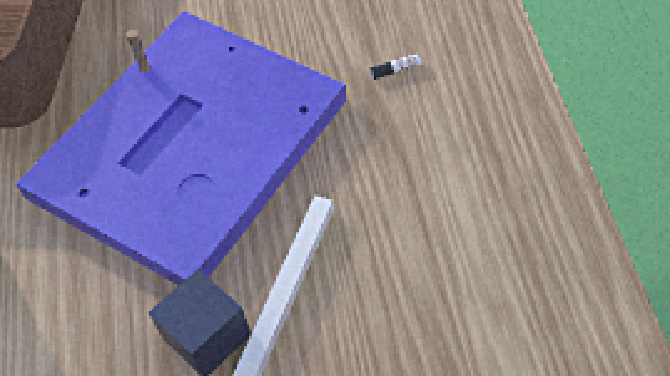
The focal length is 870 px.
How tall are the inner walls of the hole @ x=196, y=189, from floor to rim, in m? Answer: 0.003
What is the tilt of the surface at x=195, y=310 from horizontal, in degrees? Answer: 0
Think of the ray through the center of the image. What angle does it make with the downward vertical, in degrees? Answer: 33
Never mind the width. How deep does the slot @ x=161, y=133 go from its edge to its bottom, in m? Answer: 0.009
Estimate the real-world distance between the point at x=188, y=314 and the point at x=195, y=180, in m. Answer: 0.128
